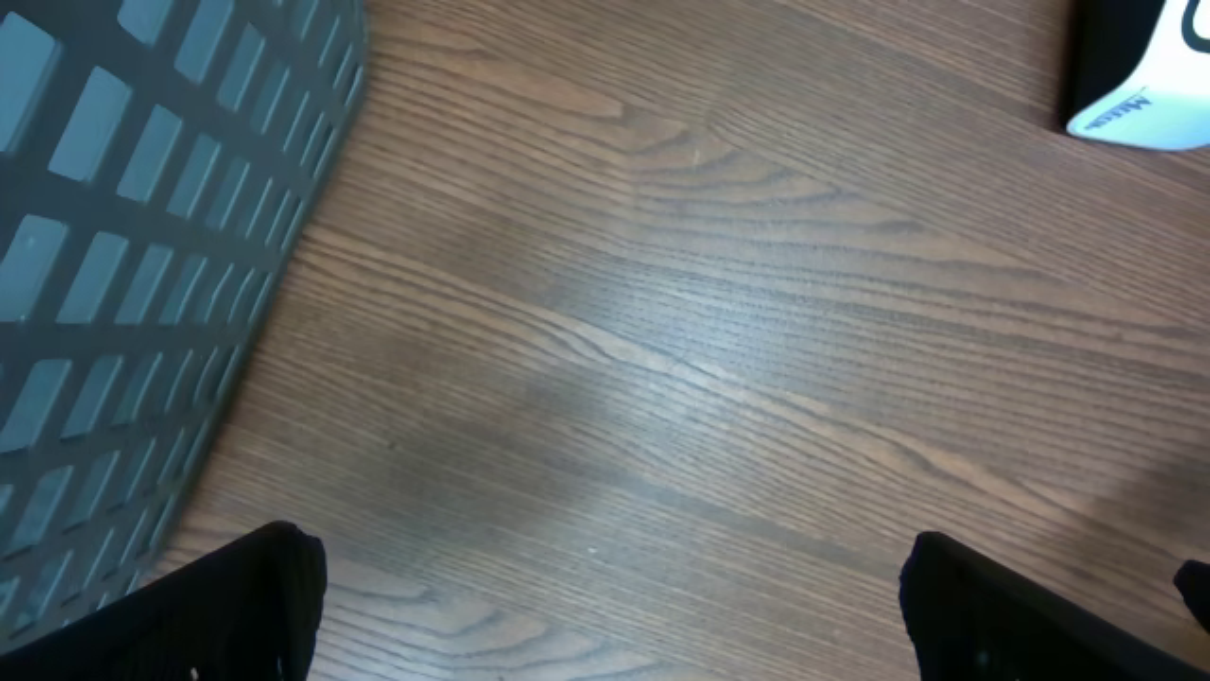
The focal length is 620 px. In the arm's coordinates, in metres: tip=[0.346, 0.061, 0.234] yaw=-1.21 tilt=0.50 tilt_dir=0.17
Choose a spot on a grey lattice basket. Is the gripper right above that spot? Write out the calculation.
Grey lattice basket: pixel (178, 101)
Spot straight below the gripper: (560, 418)
Offset right in the picture: about -0.109 m
Offset up in the picture: about 0.101 m
Picture right, in the arm's axes = (cos(yaw), sin(yaw)) = (cos(-1.21), sin(-1.21)) = (0.353, -0.936)
Picture up, in the arm's axes = (-sin(yaw), cos(yaw)) = (0.936, 0.353)
Move = offset right * picture right + offset up * picture up = -0.109 * (0.353, -0.936) + 0.101 * (0.936, 0.353) = (0.056, 0.138) m
Goal = tip + move = (0.346, 0.061) + (0.056, 0.138) = (0.402, 0.199) m
Length of the move = sqrt(0.056^2 + 0.138^2) = 0.149 m
Lined up (within 0.02 m)? 0.149 >= 0.02, so no
